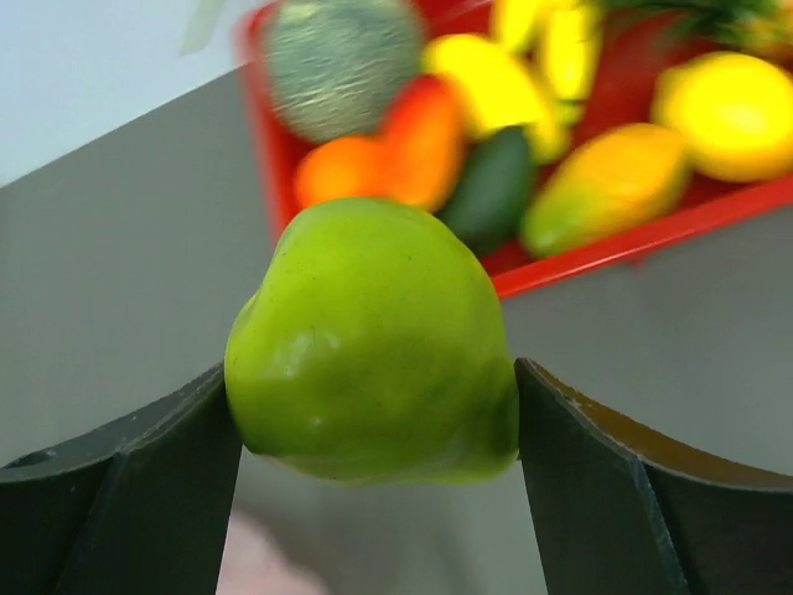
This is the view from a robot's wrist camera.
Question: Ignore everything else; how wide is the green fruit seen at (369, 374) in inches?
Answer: 2.8 inches wide.

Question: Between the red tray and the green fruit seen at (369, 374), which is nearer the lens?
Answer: It looks like the green fruit is nearer.

